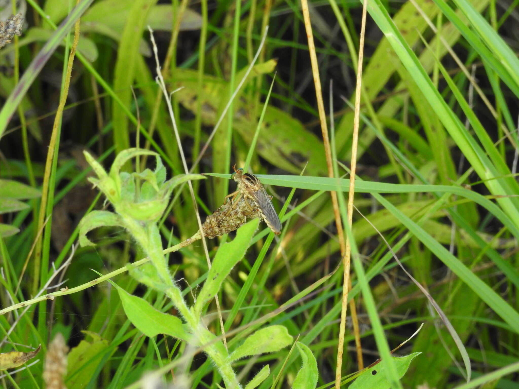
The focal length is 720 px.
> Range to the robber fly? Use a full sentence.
The picture puts the robber fly at a depth of 14 centimeters.
